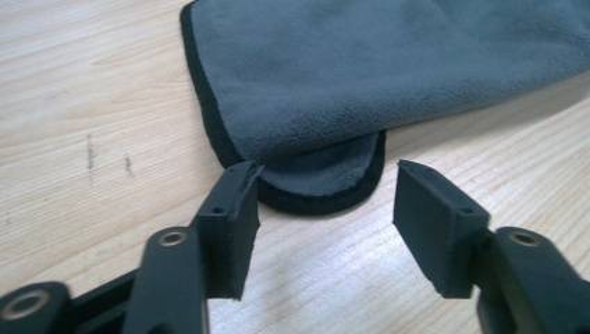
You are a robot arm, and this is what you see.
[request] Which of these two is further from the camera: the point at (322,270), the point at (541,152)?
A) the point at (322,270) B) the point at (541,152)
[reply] B) the point at (541,152)
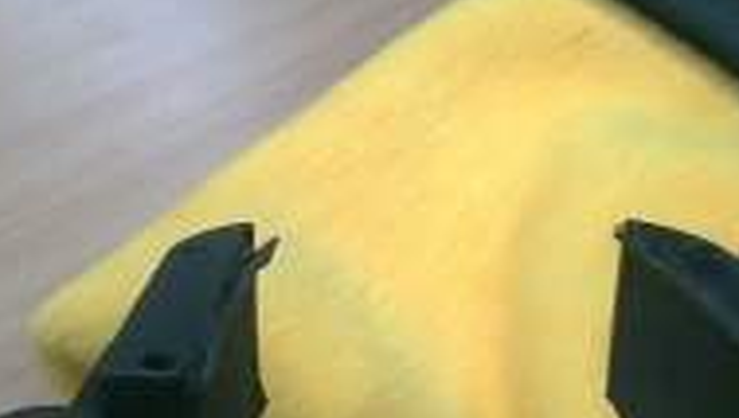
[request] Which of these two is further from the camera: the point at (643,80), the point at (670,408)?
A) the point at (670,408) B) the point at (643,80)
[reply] B) the point at (643,80)
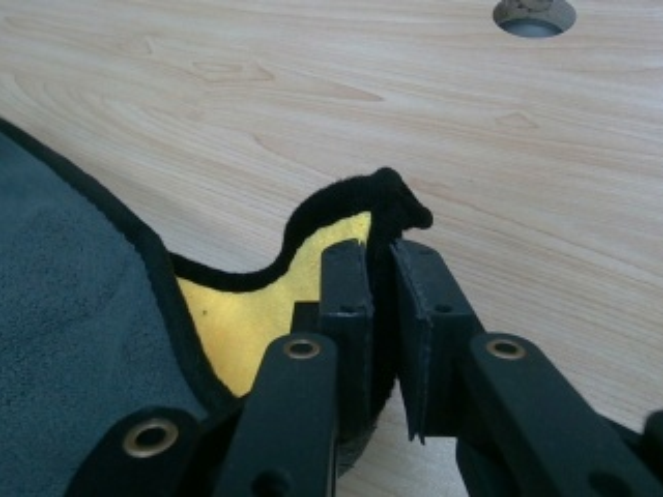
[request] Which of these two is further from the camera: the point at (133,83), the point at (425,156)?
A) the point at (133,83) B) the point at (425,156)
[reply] A) the point at (133,83)
